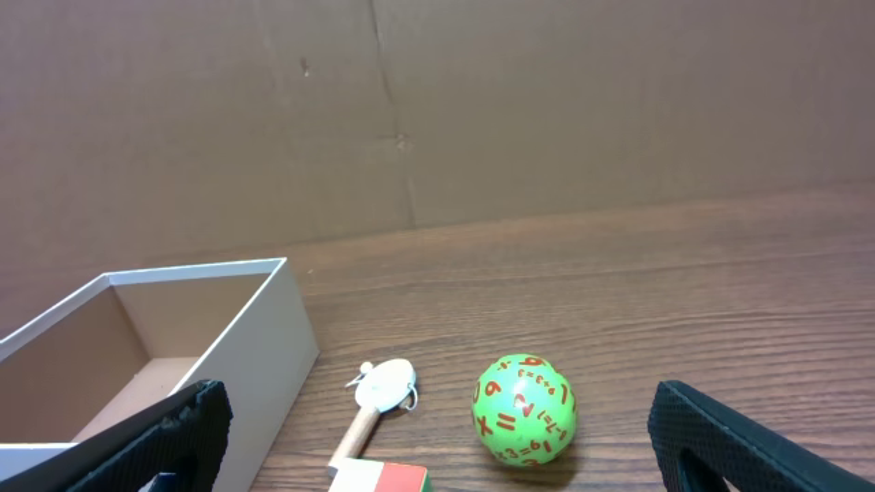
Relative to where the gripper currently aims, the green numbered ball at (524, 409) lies 51 mm right and 119 mm down.
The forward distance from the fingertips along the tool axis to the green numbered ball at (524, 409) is 119 mm.
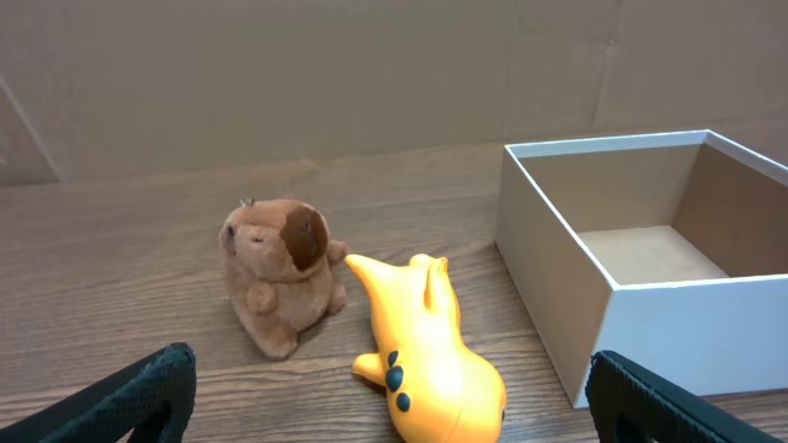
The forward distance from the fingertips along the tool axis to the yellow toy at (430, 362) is 88 mm.
